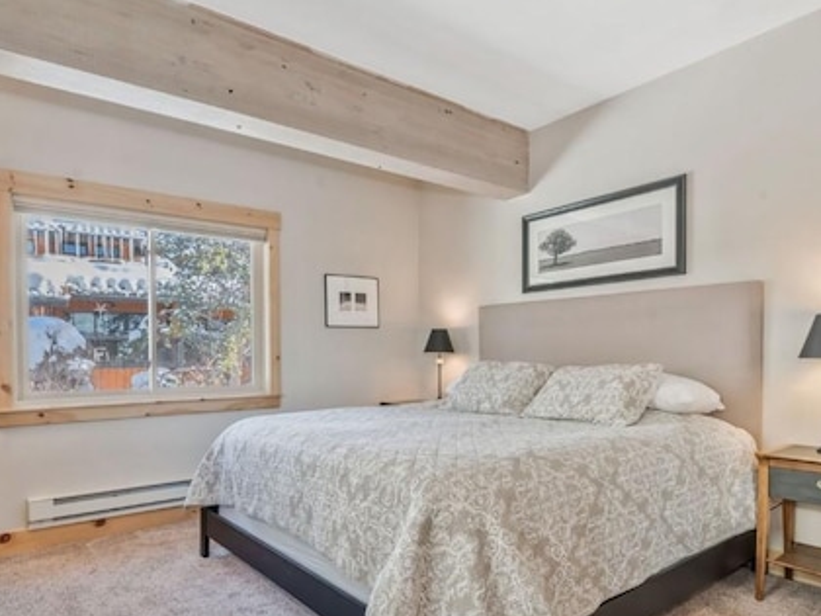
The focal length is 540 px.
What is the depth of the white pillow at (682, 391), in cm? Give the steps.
Endpoints: (654, 393), (725, 407)
True span ~ 36.6 cm
Span in pixels = sqrt((725 - 654)**2 + (407 - 393)**2) = 72 px
Depth = focal length * true span / span in pixels = 540 * 36.6 / 72 = 274.5 cm
